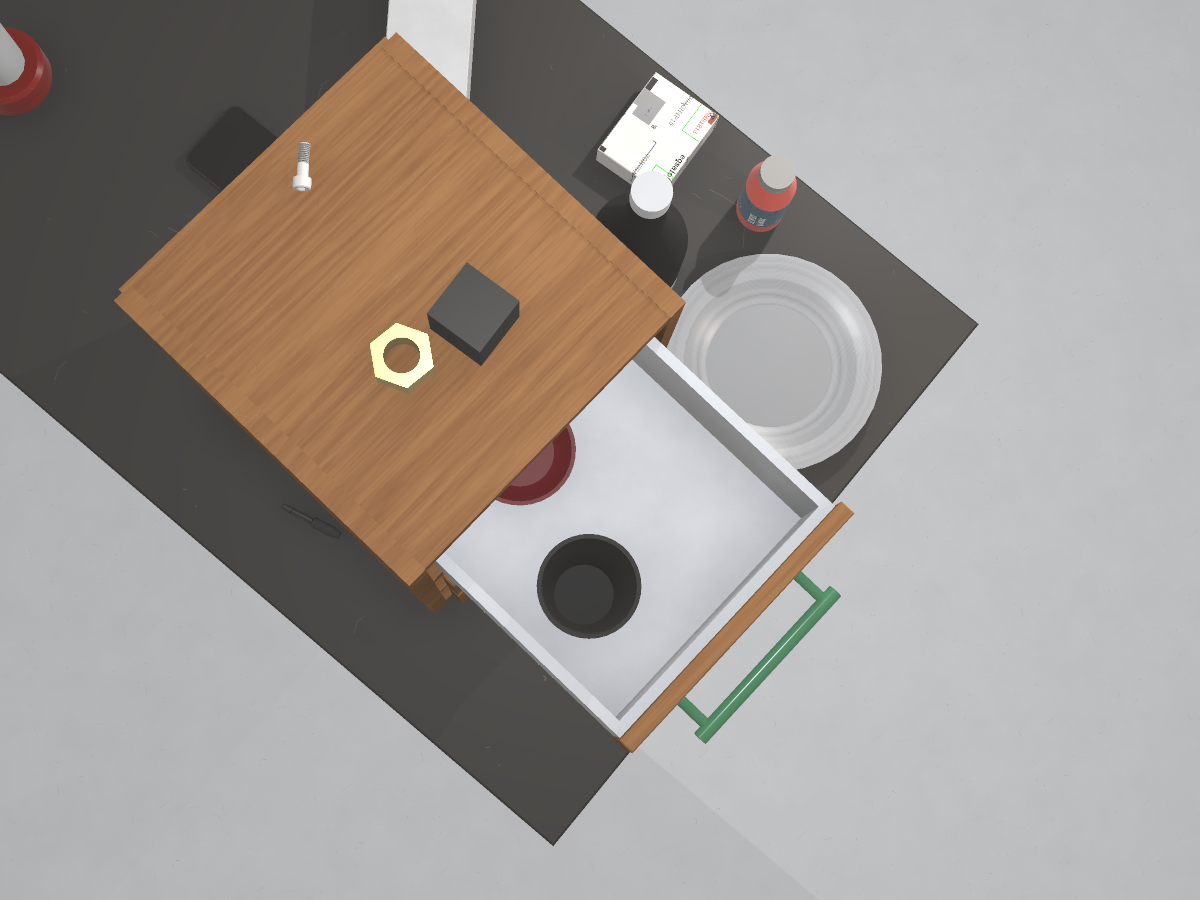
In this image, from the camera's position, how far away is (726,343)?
141.9 centimetres

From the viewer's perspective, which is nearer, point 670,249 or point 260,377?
point 260,377

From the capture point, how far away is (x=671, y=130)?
4.661 ft

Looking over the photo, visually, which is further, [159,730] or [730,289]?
[159,730]

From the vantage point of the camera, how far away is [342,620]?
4.484 feet

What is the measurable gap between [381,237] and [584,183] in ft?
1.30

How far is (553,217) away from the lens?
108.7 centimetres

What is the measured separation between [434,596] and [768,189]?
0.44 m

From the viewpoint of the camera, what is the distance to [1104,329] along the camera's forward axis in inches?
92.46

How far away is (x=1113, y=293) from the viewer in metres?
2.36

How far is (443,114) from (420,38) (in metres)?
0.33

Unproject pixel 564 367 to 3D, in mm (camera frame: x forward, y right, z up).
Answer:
(1071, -24, 55)

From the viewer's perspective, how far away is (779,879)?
2.20 m

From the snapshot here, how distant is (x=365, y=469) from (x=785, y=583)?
29.1 cm

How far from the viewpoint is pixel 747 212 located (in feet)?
4.62

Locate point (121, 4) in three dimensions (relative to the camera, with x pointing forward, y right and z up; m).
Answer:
(1.443, -0.433, 0.403)
